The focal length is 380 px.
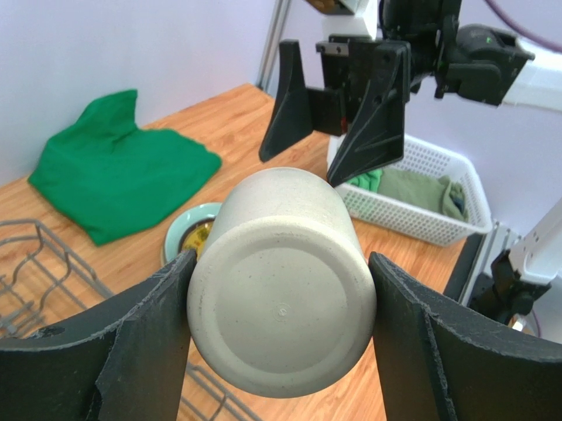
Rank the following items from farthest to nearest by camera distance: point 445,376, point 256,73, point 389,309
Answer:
point 256,73, point 389,309, point 445,376

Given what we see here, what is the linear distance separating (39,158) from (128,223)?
206 mm

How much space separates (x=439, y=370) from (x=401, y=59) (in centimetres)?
27.6

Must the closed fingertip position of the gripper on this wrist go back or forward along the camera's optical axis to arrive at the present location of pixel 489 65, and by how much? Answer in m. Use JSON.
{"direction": "forward", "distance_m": 0.216}

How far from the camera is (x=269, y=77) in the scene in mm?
1100

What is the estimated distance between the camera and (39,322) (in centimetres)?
50.3

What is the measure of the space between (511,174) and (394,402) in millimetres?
924

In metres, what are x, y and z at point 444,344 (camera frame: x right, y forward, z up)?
(0.033, 0.075, -0.027)

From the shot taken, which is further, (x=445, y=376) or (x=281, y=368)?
(x=281, y=368)

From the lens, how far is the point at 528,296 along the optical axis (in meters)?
0.603

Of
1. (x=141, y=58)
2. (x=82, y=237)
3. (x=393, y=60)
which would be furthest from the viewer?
(x=141, y=58)

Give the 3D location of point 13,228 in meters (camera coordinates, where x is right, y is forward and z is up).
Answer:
(-0.414, 0.587, -0.028)

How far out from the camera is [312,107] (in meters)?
0.408

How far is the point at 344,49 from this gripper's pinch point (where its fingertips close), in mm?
269

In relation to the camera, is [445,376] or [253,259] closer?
[445,376]

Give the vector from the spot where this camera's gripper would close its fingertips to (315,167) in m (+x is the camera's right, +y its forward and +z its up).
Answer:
(0.080, 0.748, 0.121)

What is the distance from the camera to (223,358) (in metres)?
0.118

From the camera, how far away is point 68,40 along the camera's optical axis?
583 millimetres

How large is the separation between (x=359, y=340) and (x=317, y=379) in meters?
0.018

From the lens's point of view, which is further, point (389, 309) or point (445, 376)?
point (389, 309)

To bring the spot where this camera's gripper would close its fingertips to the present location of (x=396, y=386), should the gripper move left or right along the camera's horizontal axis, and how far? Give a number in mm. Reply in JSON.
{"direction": "right", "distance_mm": 31}

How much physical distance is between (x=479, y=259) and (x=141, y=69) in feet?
2.648

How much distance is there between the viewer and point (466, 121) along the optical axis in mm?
865

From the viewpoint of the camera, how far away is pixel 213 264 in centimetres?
11.4

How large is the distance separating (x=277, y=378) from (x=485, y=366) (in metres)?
0.074

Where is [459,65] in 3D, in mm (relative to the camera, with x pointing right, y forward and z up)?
(174, 368, 141)

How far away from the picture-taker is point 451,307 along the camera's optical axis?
9.1 cm
